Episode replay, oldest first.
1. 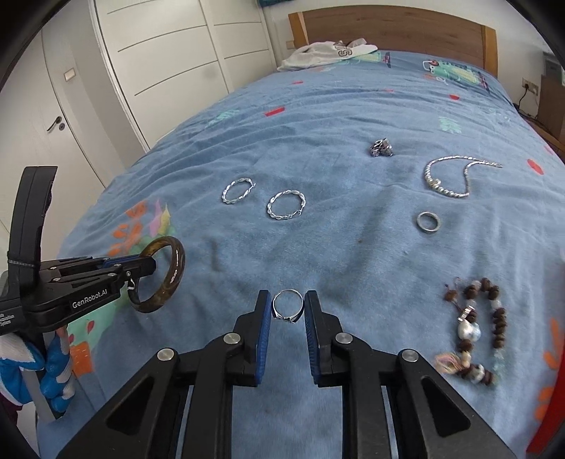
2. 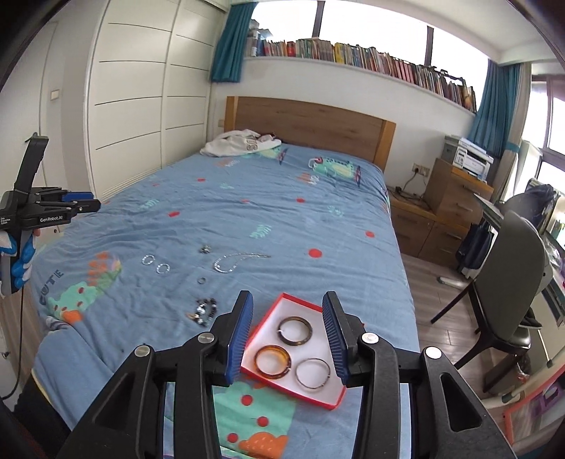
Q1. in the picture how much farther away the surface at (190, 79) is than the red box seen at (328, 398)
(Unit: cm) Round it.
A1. 111cm

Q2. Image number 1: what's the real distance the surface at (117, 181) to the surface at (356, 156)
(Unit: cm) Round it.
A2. 65cm

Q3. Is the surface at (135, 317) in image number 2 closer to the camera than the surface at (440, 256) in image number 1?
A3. No

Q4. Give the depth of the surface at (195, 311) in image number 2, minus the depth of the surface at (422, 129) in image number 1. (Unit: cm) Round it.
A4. 18cm

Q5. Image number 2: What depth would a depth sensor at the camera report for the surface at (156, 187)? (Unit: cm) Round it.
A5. 96cm

